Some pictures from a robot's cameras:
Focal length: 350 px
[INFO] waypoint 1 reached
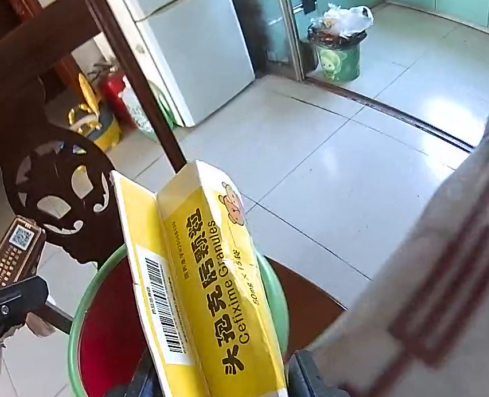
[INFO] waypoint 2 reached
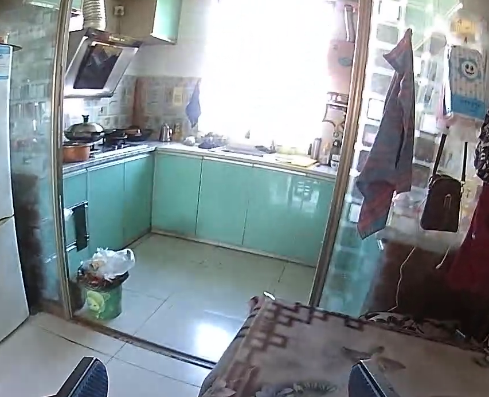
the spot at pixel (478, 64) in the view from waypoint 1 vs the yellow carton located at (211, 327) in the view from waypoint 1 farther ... the spot at pixel (478, 64) in the view from waypoint 1
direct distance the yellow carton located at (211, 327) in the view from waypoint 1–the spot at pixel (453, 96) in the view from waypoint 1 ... 1794 mm
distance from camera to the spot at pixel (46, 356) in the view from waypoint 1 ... 1074 mm
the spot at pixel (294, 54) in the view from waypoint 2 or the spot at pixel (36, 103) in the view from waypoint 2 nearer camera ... the spot at pixel (36, 103) in the view from waypoint 2
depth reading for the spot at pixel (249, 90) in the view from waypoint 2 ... 3131 mm
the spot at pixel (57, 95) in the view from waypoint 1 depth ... 2315 mm
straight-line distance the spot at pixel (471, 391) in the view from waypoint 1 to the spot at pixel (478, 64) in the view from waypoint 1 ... 2119 mm
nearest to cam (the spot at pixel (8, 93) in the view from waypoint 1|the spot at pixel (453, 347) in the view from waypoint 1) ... the spot at pixel (453, 347) in the view from waypoint 1
